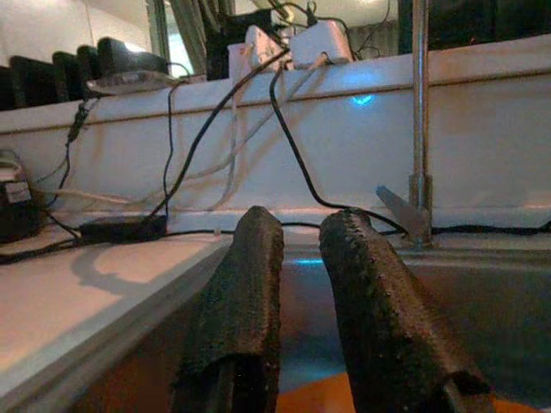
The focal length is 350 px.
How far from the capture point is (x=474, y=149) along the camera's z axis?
454mm

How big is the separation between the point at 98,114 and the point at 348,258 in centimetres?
61.7

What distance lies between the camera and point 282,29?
537 mm

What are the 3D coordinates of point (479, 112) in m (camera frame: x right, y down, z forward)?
(0.261, -0.114, 0.437)

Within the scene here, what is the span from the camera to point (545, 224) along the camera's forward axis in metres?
0.447

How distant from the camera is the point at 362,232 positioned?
0.084 metres

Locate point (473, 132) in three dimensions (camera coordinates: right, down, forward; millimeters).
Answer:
(260, -91, 448)

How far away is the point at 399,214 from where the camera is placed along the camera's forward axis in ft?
1.400

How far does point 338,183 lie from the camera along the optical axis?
509 millimetres

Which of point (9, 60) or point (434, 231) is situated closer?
point (434, 231)

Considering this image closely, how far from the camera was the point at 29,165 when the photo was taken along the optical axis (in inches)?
26.94

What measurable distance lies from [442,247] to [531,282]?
0.097 m

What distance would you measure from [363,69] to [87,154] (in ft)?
1.652

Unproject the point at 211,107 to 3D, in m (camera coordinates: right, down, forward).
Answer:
(-0.094, -0.140, 0.514)

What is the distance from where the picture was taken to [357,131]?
48.1 centimetres

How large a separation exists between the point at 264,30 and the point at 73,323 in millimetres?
456

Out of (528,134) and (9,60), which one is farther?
(9,60)

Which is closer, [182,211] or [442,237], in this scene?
[442,237]

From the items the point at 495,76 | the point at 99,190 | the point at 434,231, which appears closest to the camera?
the point at 495,76

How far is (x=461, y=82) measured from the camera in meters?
0.415

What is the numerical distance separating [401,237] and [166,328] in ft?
1.036

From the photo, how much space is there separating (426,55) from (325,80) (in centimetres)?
12.4

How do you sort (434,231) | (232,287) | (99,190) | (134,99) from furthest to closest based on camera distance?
1. (99,190)
2. (134,99)
3. (434,231)
4. (232,287)
